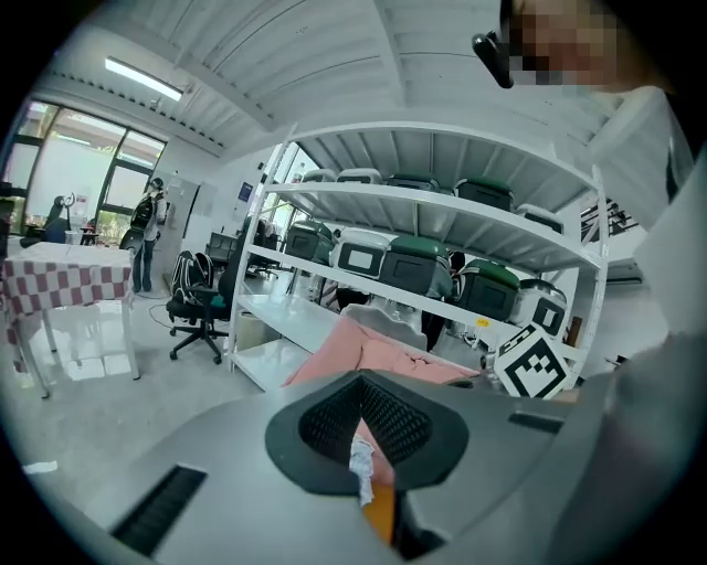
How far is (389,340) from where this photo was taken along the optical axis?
57.0cm

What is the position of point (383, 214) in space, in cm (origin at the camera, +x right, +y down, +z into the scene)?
(17.4, -41.1, 95.1)

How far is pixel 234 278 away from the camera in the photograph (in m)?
1.273

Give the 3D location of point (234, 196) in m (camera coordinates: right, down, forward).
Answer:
(-2.777, -1.994, 3.112)

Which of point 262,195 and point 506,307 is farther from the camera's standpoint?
point 262,195

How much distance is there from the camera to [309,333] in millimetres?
890

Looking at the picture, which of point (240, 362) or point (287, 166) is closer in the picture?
point (240, 362)

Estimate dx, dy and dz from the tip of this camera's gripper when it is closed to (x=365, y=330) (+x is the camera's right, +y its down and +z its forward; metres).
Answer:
(0.030, 0.124, 0.492)

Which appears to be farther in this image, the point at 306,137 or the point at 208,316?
the point at 208,316

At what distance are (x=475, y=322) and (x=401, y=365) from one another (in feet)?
1.034

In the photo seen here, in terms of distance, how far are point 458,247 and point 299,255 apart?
1.063m

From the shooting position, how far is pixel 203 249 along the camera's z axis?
2.637 m

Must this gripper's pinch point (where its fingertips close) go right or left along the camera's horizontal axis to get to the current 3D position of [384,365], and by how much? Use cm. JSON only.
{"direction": "right", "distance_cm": 8.9}

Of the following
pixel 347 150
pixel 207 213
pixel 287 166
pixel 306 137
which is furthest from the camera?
pixel 287 166

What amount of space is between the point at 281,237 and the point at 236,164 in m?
2.254

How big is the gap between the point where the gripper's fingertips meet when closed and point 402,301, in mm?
536

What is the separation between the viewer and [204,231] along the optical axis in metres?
2.583

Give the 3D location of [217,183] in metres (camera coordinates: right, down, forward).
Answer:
(-2.909, -2.101, 2.608)

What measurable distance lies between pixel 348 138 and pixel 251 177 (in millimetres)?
3875

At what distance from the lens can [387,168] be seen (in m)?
1.070

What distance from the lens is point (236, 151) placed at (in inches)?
88.47

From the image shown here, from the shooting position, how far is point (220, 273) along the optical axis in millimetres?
2864

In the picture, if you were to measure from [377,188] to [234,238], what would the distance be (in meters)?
4.018

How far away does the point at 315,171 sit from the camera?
3.346ft

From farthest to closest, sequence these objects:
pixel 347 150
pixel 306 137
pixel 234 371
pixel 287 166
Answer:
1. pixel 287 166
2. pixel 234 371
3. pixel 347 150
4. pixel 306 137

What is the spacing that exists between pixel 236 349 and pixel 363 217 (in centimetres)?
157.8

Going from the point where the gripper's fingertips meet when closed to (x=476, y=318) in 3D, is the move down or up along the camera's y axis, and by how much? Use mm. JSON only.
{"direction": "down", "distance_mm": 76}
